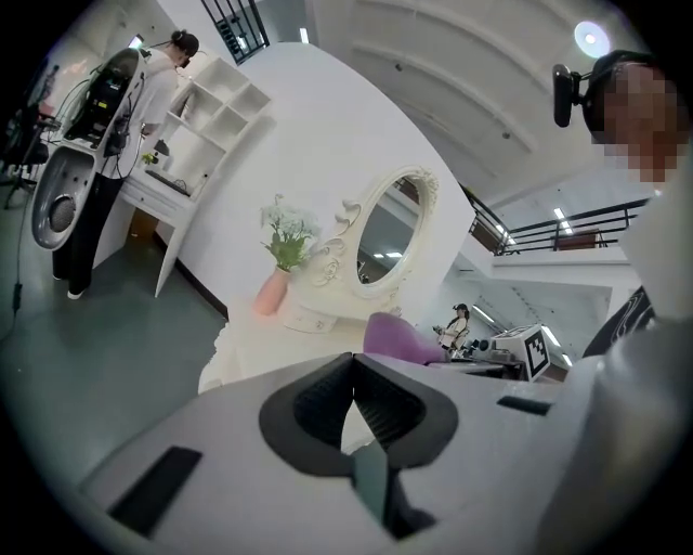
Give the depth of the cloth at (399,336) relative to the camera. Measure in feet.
0.6ft.
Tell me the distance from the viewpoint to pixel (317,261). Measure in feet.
1.7ft.
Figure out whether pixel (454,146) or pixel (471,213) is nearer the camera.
Pixel (471,213).
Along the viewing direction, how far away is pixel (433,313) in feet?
13.1ft.
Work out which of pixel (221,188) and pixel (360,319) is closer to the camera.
Pixel (360,319).
